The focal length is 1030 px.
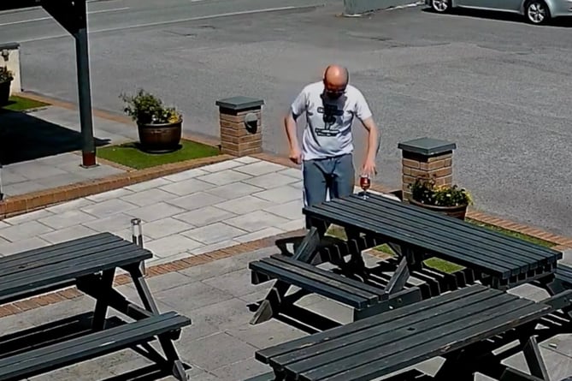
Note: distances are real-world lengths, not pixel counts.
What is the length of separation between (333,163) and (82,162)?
17.5ft

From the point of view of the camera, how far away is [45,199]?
11.9 meters

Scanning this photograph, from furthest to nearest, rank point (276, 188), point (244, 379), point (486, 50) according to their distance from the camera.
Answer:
point (486, 50), point (276, 188), point (244, 379)

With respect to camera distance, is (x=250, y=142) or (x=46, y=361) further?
(x=250, y=142)

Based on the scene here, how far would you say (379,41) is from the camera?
24.2 m

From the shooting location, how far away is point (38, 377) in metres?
7.40

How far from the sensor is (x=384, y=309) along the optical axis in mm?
7375

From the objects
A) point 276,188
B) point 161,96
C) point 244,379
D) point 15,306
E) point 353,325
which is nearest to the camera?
point 353,325

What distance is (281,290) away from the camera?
27.0 ft

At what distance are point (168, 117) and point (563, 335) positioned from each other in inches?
286

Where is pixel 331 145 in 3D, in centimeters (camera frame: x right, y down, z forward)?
(40, -40, 907)

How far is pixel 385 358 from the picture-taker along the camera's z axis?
5.66 m

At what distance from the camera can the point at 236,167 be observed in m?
13.2

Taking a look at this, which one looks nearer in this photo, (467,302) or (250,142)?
(467,302)

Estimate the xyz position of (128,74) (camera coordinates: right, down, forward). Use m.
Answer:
(-3.09, -2.27, 20.25)

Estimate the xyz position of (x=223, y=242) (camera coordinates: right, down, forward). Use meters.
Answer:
(-0.63, 0.53, 10.39)

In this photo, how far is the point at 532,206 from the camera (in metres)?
11.5

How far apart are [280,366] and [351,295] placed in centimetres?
192

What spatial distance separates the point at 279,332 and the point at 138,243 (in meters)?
1.56

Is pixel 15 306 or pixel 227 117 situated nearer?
pixel 15 306

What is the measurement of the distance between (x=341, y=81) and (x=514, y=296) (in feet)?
9.11

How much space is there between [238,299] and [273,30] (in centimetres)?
1815

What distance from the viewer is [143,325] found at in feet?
22.4
